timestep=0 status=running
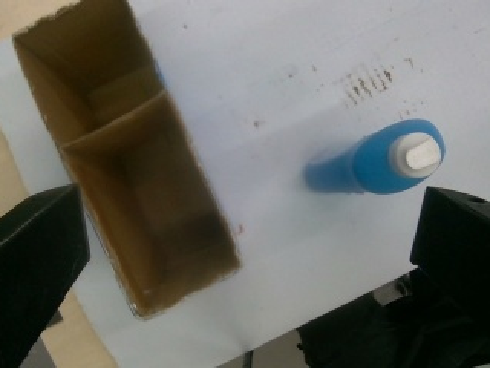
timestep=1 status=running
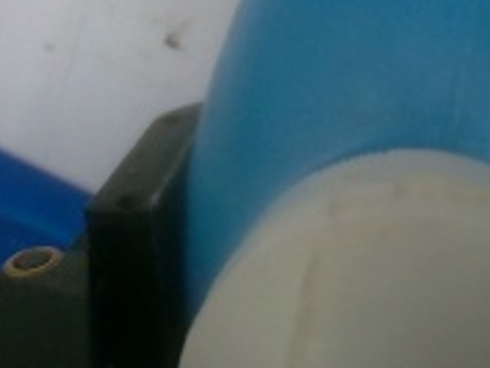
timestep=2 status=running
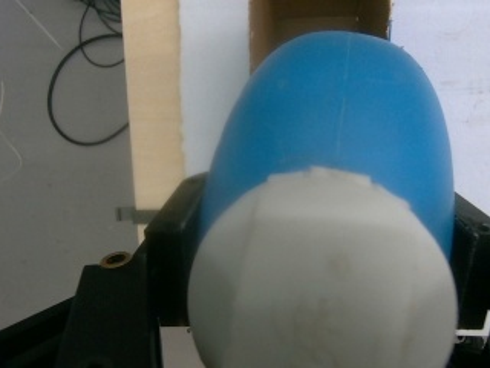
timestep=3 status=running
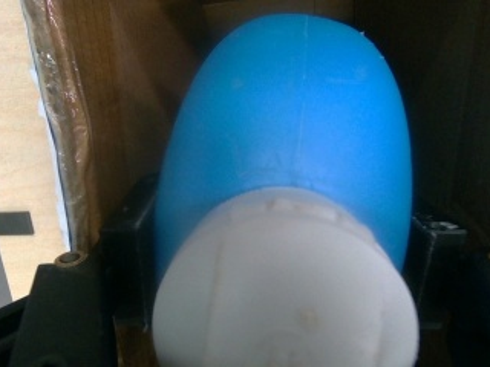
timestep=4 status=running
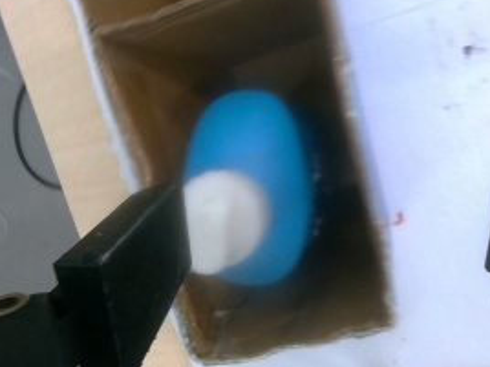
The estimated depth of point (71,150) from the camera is 0.408 m.
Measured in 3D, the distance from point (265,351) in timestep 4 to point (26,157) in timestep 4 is 1.243 m.
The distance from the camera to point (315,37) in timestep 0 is 0.434 m.
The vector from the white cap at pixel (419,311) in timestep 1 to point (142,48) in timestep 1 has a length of 0.232 m.
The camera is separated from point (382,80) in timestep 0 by 0.441 m.
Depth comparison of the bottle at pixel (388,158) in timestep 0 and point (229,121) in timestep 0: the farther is point (229,121) in timestep 0.
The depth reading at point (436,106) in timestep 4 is 0.282 m.
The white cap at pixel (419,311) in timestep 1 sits 0.054 m from the camera.
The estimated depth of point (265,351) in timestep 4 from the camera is 0.167 m.
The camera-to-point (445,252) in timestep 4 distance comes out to 0.296 m.
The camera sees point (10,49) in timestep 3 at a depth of 0.241 m.
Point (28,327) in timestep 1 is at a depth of 0.067 m.
